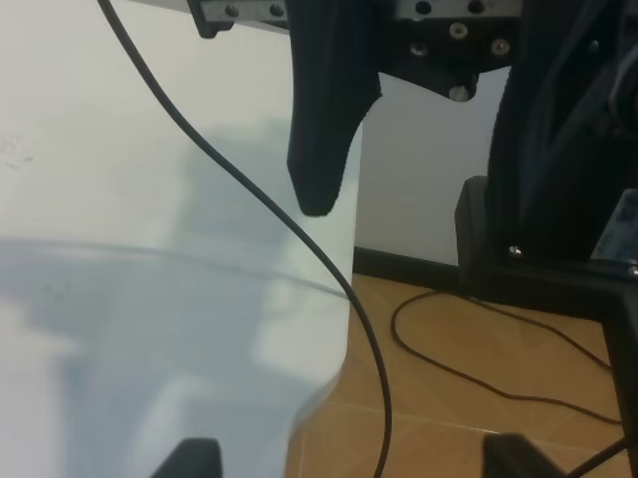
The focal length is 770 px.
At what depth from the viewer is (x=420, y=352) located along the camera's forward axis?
155.1 centimetres

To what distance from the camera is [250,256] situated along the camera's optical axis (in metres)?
0.453

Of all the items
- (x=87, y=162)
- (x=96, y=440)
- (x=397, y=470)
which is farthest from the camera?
(x=397, y=470)

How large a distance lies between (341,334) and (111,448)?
136 millimetres

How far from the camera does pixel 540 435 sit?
1466mm

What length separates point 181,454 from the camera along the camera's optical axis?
112 millimetres

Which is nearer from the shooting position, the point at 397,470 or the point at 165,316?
the point at 165,316

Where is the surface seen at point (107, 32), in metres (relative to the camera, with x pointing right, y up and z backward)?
(-0.165, 0.162, -0.618)

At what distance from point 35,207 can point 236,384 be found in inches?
6.73

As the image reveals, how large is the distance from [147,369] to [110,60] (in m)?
0.298

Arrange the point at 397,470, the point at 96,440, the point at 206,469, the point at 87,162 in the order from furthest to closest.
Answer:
the point at 397,470 → the point at 87,162 → the point at 96,440 → the point at 206,469

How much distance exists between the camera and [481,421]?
4.772 feet

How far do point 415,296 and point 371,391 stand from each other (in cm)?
30.0

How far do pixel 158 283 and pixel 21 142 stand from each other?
0.149 meters

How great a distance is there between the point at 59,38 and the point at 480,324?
1236 millimetres

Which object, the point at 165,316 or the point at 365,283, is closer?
the point at 165,316

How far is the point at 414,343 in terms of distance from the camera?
1.565 metres

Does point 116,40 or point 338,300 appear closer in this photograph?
point 338,300

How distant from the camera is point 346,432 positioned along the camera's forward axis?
4.466 ft

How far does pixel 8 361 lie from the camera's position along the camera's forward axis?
1.213 feet

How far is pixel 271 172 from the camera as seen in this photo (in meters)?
0.524

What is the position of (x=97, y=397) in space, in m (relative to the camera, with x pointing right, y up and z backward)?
(-0.103, -0.074, -0.363)

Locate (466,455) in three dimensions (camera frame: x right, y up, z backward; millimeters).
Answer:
(266, -391, -1387)
